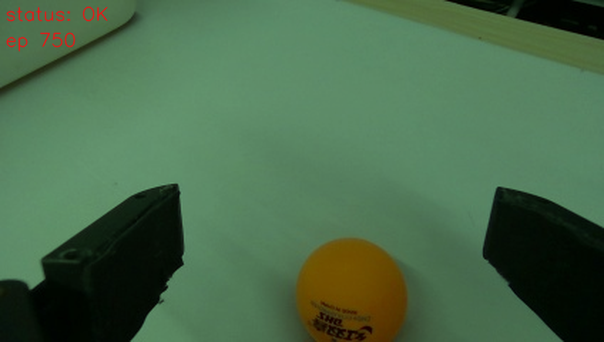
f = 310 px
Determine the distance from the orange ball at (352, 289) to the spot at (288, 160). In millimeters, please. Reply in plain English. Around 89 mm, point to point.
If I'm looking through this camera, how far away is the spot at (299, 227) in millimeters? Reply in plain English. That's 149 mm.
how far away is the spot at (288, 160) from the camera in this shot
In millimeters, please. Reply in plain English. 172 mm, roughly.
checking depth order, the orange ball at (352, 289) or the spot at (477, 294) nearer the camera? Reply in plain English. Going with the orange ball at (352, 289).
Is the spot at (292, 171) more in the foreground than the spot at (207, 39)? Yes
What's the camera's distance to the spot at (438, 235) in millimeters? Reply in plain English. The spot at (438, 235) sits about 142 mm away.
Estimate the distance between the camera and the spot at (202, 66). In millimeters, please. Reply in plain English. I'd estimate 227 mm.
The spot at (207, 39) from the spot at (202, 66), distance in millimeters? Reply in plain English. About 35 mm, straight-line.
